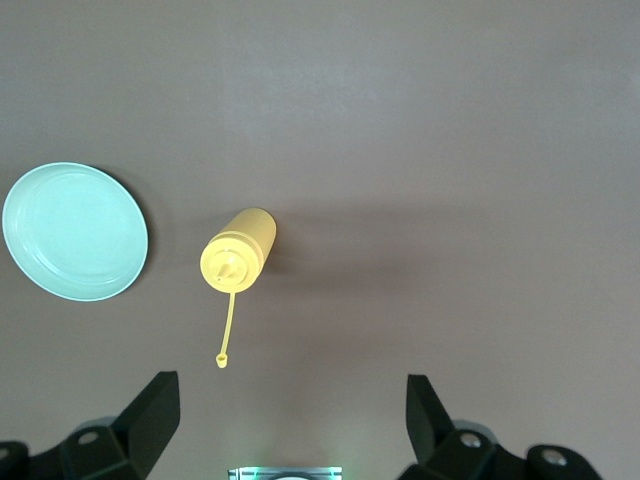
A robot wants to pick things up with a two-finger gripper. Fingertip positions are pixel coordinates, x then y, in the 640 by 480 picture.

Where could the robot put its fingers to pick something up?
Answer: [[201, 237], [265, 280]]

